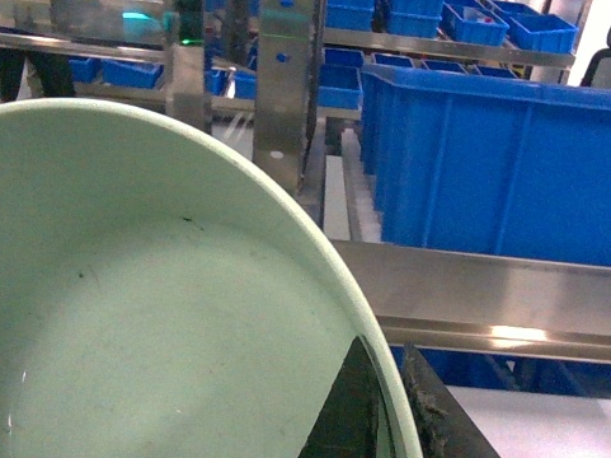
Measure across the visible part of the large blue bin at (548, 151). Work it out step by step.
True size ≈ 15.4 cm
Edge pixels: (537, 259), (555, 85)
Size in the image = √((555 − 537)² + (259 − 85)²) = 175 px
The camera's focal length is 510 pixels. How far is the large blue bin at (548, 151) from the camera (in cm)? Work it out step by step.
Distance from the camera = focal length × true size ÷ size in the image = 510 × 15.4 ÷ 175 = 44.9 cm
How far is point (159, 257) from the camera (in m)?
0.12
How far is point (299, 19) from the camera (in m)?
0.46
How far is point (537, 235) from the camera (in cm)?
46.2
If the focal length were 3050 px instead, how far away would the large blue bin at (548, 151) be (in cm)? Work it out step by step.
Distance from the camera = focal length × true size ÷ size in the image = 3050 × 15.4 ÷ 175 = 268.4 cm
